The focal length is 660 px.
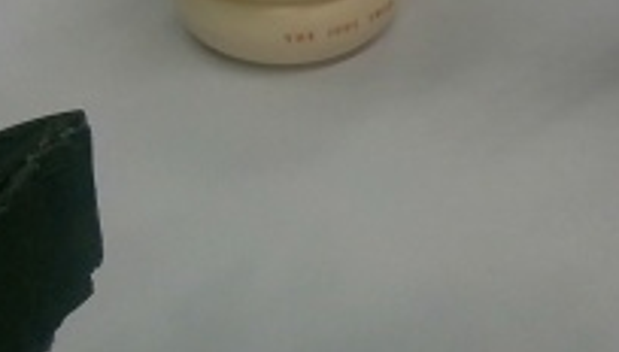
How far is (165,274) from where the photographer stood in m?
0.21

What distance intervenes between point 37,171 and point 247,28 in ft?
0.63

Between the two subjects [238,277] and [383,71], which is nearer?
[238,277]

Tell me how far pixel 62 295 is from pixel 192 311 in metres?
0.12

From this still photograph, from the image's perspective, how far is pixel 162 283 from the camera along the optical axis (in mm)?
211

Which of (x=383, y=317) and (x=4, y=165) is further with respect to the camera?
(x=383, y=317)

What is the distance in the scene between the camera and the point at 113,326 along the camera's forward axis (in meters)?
0.20

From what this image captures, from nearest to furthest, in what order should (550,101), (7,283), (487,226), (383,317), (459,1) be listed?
(7,283) → (383,317) → (487,226) → (550,101) → (459,1)

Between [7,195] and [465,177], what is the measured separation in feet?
0.61

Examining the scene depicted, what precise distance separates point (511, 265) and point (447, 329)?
32 millimetres

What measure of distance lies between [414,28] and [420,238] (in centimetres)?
11.7

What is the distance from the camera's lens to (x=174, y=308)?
206 millimetres

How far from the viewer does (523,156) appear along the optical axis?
24.2 centimetres

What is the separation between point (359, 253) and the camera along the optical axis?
216 millimetres

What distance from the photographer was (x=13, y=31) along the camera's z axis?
302 mm

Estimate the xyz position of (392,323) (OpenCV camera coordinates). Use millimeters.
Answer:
(25, 44, 199)

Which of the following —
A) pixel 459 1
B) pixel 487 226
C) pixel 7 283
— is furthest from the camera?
pixel 459 1

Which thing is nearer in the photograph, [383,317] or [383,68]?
[383,317]

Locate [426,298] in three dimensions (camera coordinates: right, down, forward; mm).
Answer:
(36, 38, 204)

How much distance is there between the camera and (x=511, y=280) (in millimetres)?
208

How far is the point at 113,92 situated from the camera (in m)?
0.27

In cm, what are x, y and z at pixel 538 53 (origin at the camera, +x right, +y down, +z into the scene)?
(10.2, -5.5, 28.2)

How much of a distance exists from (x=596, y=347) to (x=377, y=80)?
0.13m
